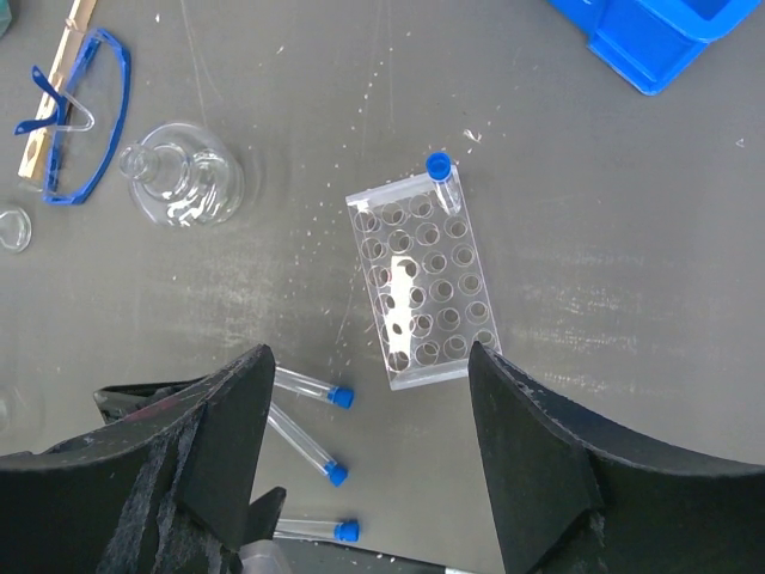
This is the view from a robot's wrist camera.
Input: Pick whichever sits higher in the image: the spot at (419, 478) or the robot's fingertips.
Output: The robot's fingertips.
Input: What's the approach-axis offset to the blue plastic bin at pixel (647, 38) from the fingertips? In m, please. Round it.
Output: 0.19 metres.
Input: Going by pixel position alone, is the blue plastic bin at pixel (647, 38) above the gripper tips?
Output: Yes.
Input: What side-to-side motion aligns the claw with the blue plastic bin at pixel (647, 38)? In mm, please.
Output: Right by 153 millimetres.
